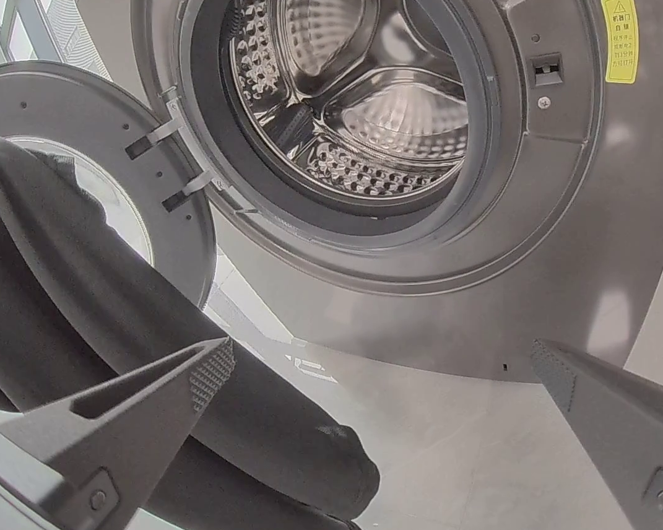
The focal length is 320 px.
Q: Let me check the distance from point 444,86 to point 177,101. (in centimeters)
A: 38.5
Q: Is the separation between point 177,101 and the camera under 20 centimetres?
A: No
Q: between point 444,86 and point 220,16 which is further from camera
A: point 444,86
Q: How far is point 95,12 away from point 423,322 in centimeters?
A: 57.9
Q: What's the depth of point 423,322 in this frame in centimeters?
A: 41.8
